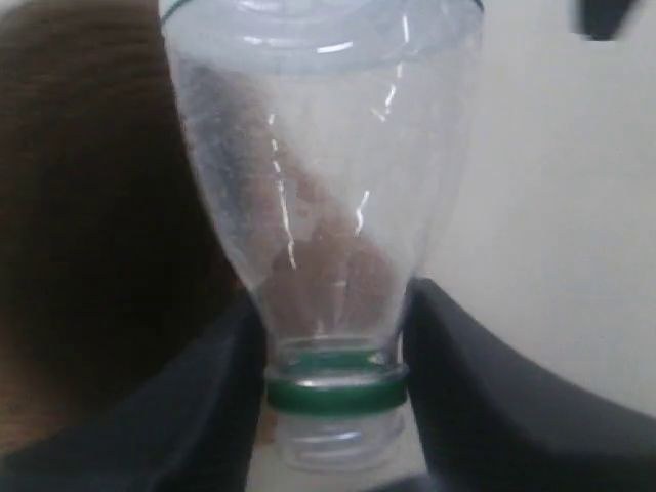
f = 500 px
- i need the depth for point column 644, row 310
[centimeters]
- about 31.8 centimeters
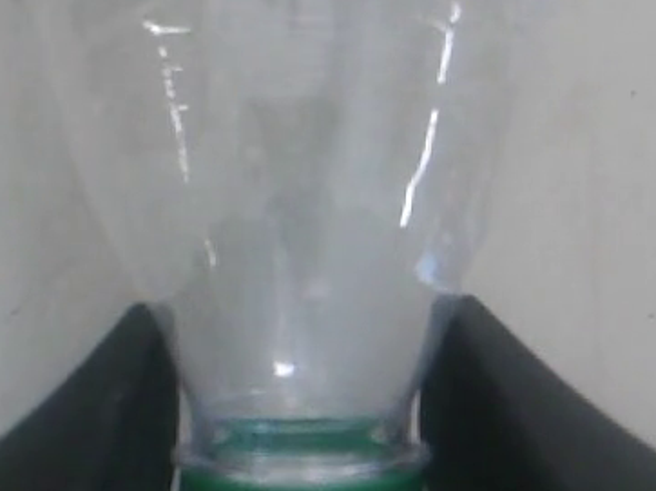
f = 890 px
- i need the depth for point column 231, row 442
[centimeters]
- about 10.8 centimeters
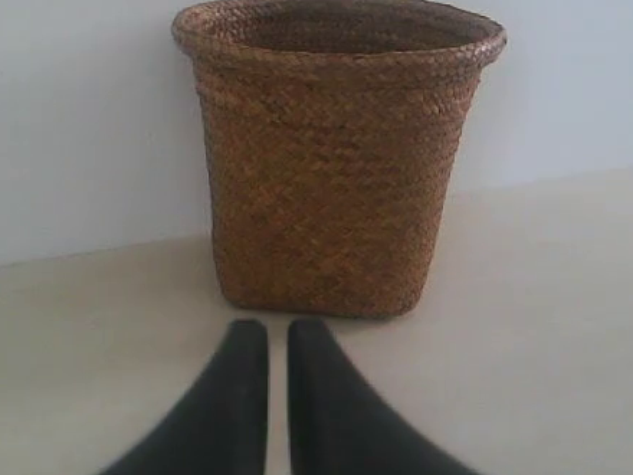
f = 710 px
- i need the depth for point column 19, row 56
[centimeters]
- about 57.6 centimeters
